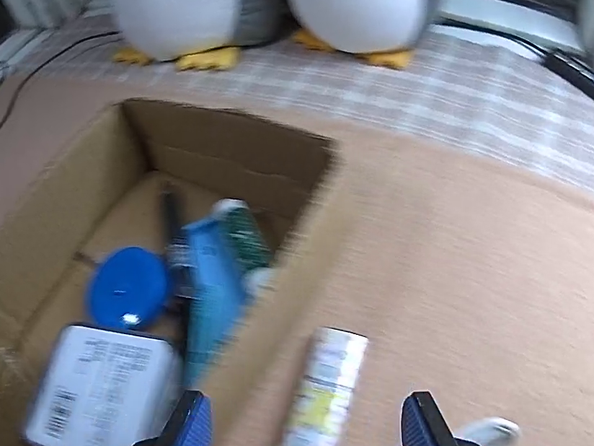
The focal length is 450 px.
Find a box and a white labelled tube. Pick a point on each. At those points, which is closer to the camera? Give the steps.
Box: at (231, 140), depth ≈ 23.2 cm
White labelled tube: at (320, 414), depth ≈ 19.1 cm
Comparison: 19.1 < 23.2
Closer: white labelled tube
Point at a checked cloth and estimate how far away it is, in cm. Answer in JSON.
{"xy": [518, 97], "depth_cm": 28.8}
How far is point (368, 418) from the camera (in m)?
0.20
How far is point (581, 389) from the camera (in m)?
0.18
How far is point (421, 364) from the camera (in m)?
0.20
